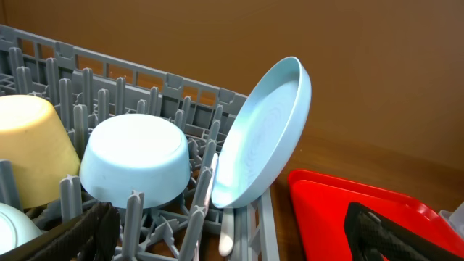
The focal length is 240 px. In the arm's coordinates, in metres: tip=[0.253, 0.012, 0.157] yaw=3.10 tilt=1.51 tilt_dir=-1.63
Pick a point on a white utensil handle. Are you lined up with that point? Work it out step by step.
White utensil handle: at (226, 238)
Where the gripper would land if lowered vertically: below the picture
Gap right in the picture ~ 0.034 m
Gap up in the picture ~ 0.093 m
Picture right, in the arm's axes = (cos(yaw), sin(yaw)) = (cos(3.10), sin(3.10)) = (-0.999, 0.042)
Picture up, in the arm's axes = (-sin(yaw), cos(yaw)) = (-0.042, -0.999)
Move = gap right * picture right + gap up * picture up = 0.034 * (-0.999, 0.042) + 0.093 * (-0.042, -0.999) = (-0.038, -0.091) m
Goal = tip + move = (0.253, 0.012) + (-0.038, -0.091) = (0.215, -0.079) m
Length of the move = sqrt((-0.038)**2 + (-0.091)**2) = 0.099 m
Lined up (within 0.02 m)? 0.099 >= 0.02, so no
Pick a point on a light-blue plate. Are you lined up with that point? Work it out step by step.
Light-blue plate: at (266, 130)
Where the gripper would land if lowered vertically: below the picture
Gap right in the picture ~ 0.053 m
Gap up in the picture ~ 0.171 m
Picture right, in the arm's axes = (cos(yaw), sin(yaw)) = (cos(3.10), sin(3.10)) = (-0.999, 0.042)
Picture up, in the arm's axes = (-sin(yaw), cos(yaw)) = (-0.042, -0.999)
Move = gap right * picture right + gap up * picture up = 0.053 * (-0.999, 0.042) + 0.171 * (-0.042, -0.999) = (-0.060, -0.169) m
Goal = tip + move = (0.253, 0.012) + (-0.060, -0.169) = (0.193, -0.157) m
Length of the move = sqrt((-0.060)**2 + (-0.169)**2) = 0.179 m
Lined up (within 0.02 m)? 0.179 >= 0.02, so no
